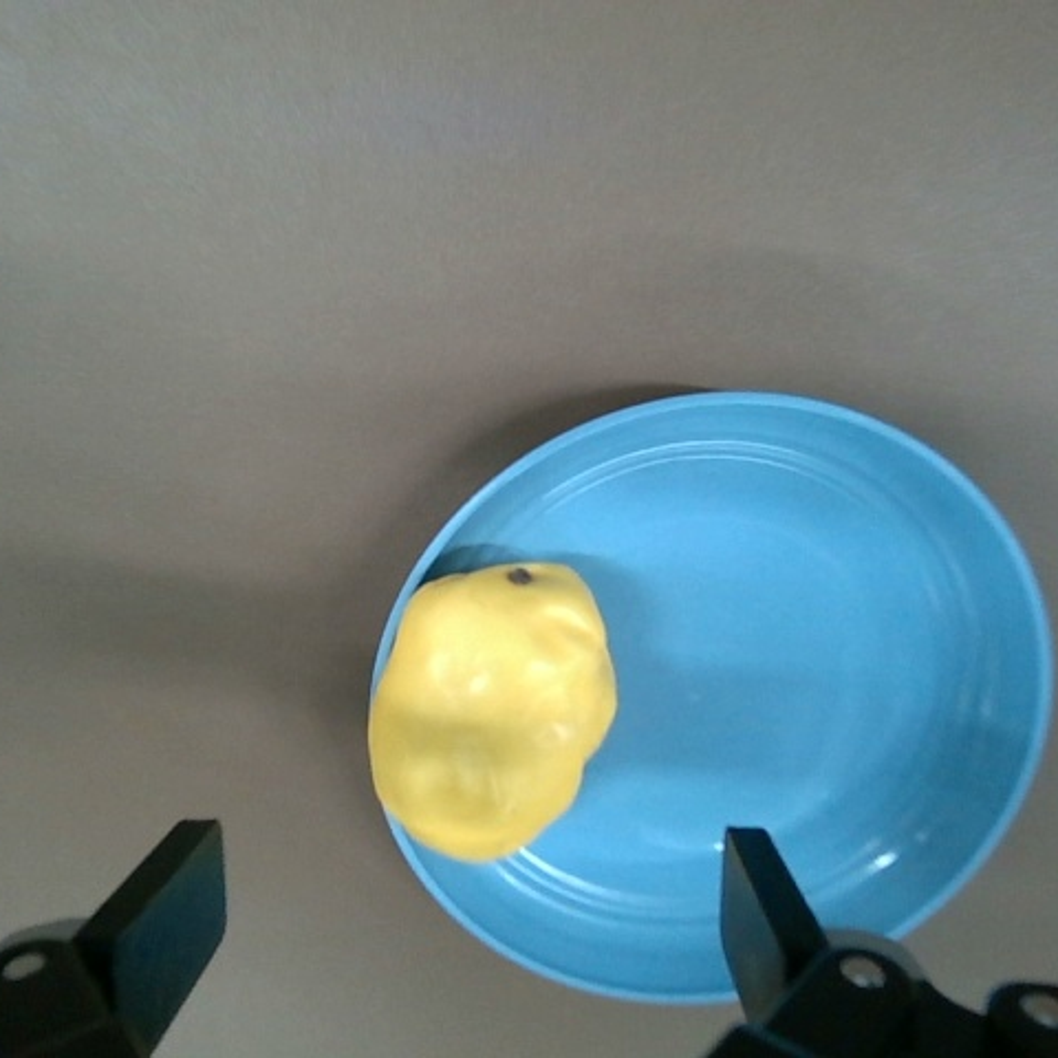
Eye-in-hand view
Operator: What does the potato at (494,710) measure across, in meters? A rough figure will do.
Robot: ~0.06 m
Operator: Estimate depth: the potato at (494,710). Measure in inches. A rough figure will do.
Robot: ~8 in
